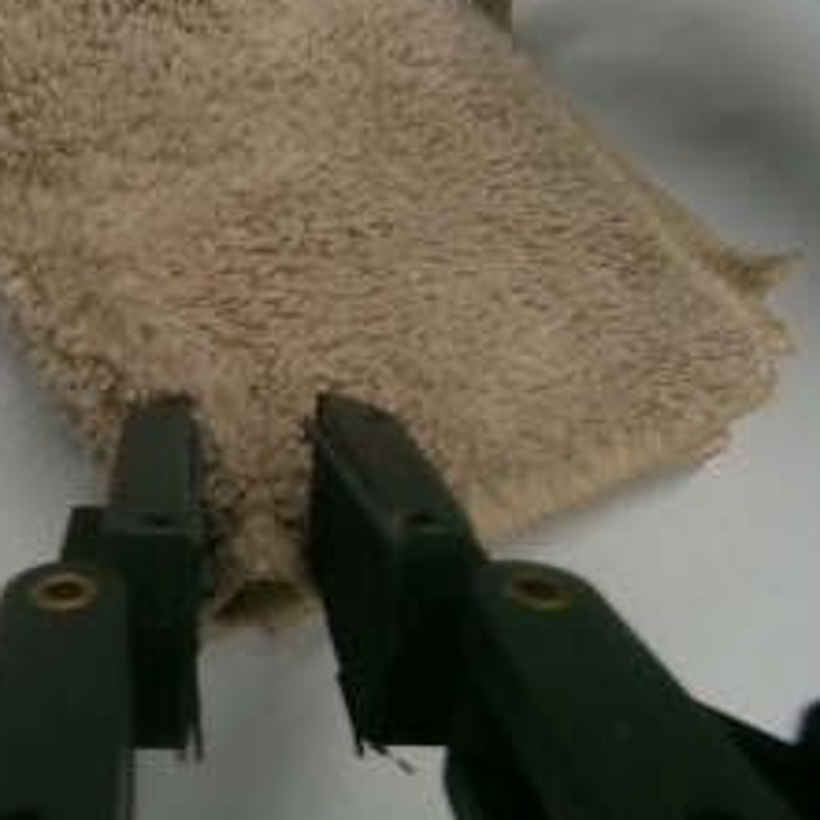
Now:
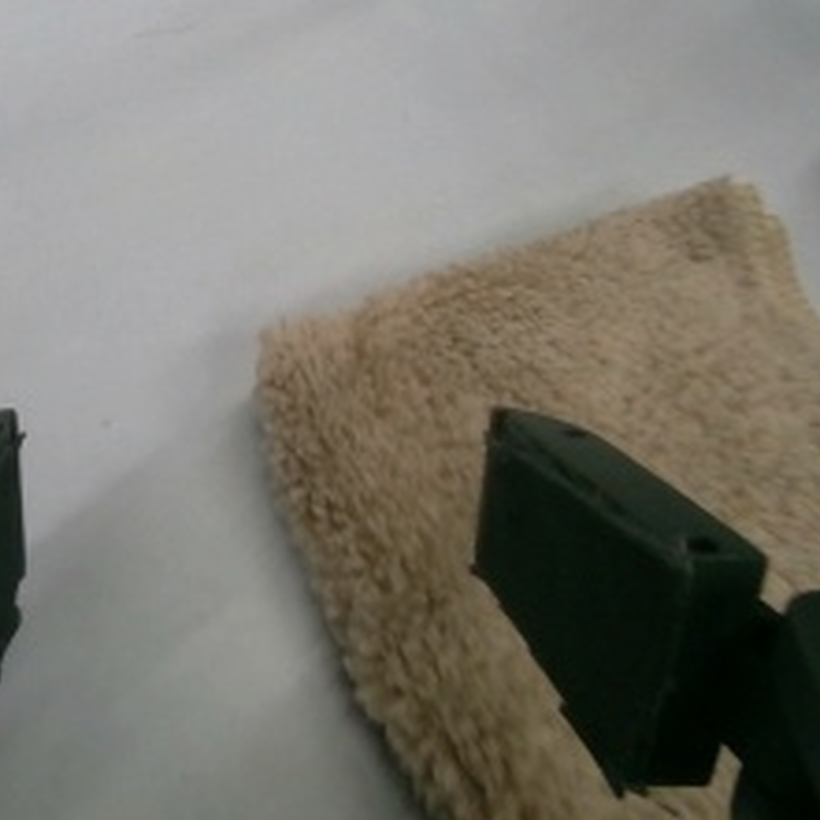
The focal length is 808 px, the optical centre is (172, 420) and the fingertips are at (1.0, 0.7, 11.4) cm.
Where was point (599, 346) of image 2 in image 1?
out of view
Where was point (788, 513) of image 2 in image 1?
[430, 159]
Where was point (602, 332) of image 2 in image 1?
out of view
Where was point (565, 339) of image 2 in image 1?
out of view
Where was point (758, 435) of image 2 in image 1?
[415, 85]
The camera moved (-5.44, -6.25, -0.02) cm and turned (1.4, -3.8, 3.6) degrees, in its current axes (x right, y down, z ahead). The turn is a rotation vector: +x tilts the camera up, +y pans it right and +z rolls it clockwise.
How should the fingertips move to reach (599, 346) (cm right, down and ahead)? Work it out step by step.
Match in image 1: out of view, so can't triangulate
Depth ≈ 16.0 cm
Right of the camera = (x − centre x) × depth ÷ focal length = (599 − 172) × 16.0 ÷ 808 = 8.5 cm
Down from the camera = (y − centre y) × depth ÷ focal length = (346 − 420) × 16.0 ÷ 808 = -1.5 cm
Offset = (right, down, depth) − fingertips = (8.5, -1.5, 16.0) − (1.0, 0.7, 11.4) = (7.5, -2.2, 4.6) cm
Between the fingers? no
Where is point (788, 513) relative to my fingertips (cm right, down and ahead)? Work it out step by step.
Match in image 1: (430, 159)
Lens distortion: small
Without the rotation = (430, 159) rotated by (-1.4, 3.8, -3.6) degrees = (471, 157)
Parallax in y = 157 − 513 = -356 px
Pixels from centre = 157 − 420 = -263 px
Depth = (focal length × move down − pixels from centre × move ahead) ÷ parallax = (808 × (-6.25) − (-263) × (-0.02)) ÷ (-356) = (-5050 − 5.26) ÷ (-356) = -5055.26 ÷ (-356) = 14.2 cm
Right of the camera ≈ 11.0 cm
Down from the camera ≈ 1.7 cm
Offset = (right, down, depth) − fingertips = (11.0, 1.7, 14.2) − (1.0, 0.7, 11.4) = (10.0, 1.0, 2.8) cm
Between the fingers? no
